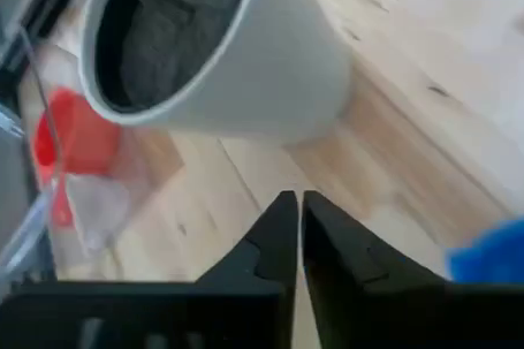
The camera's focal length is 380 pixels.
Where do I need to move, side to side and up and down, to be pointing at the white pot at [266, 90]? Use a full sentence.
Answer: In the plane at right angles to the fingers, the tool must move to align with the white pot by 1.0 centimeters to the left and 1.4 centimeters up.
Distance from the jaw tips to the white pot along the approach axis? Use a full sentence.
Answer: The approach-axis offset between the TCP and the white pot is 8.9 centimeters.
